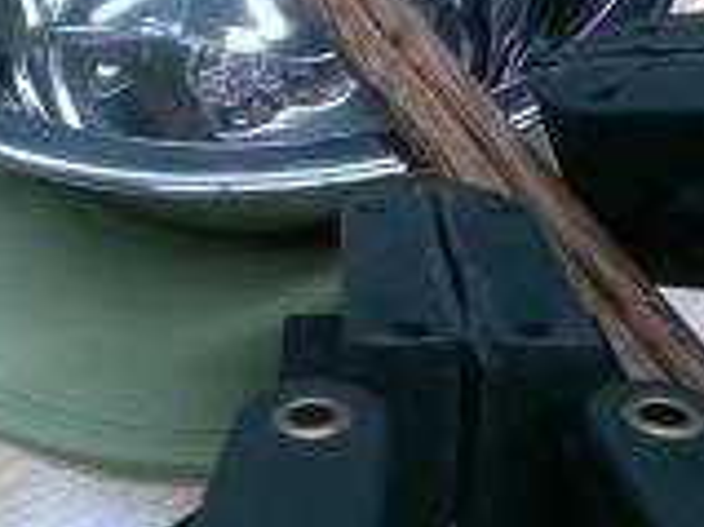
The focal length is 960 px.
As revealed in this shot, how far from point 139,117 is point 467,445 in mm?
109

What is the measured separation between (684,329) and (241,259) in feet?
0.29

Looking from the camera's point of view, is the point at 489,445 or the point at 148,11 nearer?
the point at 489,445

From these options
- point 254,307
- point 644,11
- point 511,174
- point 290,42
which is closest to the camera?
point 511,174

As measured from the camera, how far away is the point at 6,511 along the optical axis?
0.462 feet

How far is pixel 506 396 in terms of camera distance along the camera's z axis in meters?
0.07

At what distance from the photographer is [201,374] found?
5.92 inches

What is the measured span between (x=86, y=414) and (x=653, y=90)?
0.10 meters

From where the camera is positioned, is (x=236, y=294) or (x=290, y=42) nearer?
(x=236, y=294)

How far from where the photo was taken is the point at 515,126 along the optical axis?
0.10 m

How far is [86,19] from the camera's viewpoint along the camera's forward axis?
0.18 m

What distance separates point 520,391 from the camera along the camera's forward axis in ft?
0.21

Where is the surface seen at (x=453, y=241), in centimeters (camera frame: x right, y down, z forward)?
(0.9, -0.2, 8.3)

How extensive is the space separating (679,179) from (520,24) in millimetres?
88

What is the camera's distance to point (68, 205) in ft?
0.55

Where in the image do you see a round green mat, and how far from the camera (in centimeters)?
(15,325), 15.4 centimeters

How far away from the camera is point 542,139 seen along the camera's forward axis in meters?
0.10

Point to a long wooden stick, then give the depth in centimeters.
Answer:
(436, 104), 10.5 centimeters

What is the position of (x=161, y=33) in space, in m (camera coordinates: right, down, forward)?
(-0.034, -0.042, 0.172)
